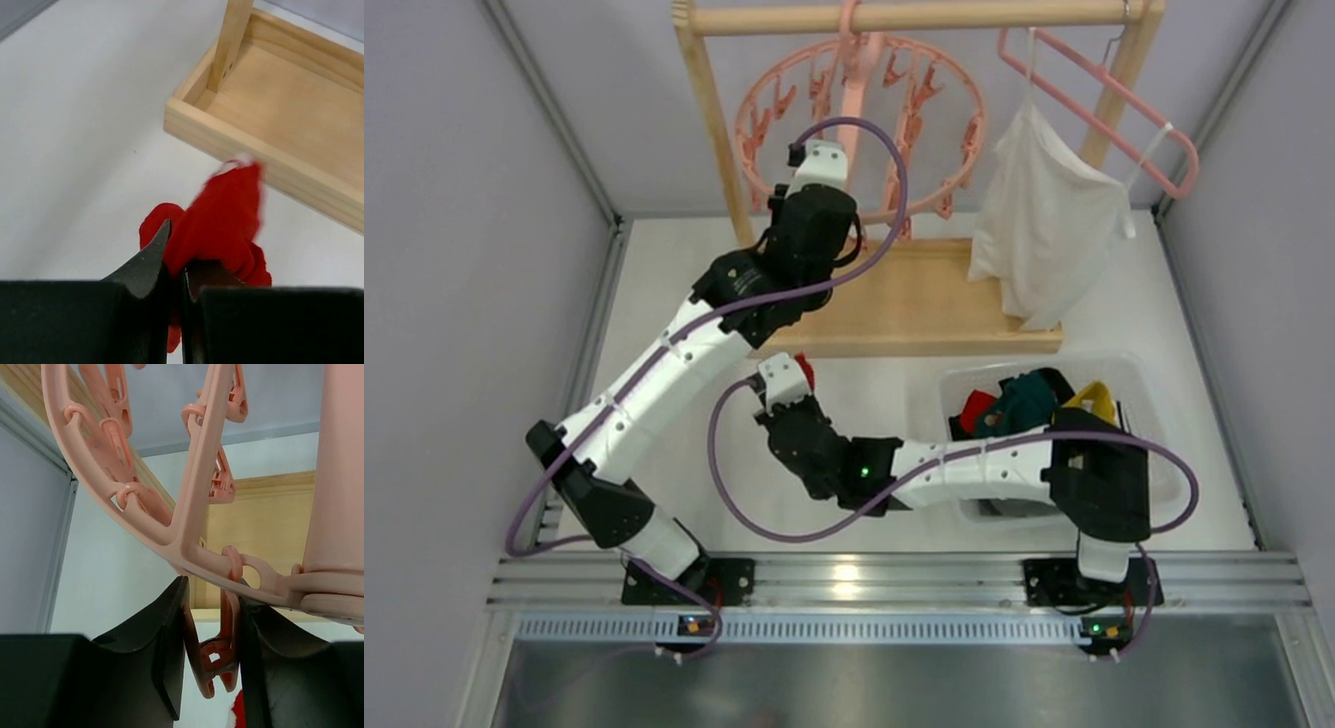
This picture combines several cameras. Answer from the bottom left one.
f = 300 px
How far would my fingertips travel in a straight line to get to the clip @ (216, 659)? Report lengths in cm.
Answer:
Distance is 4.0 cm.
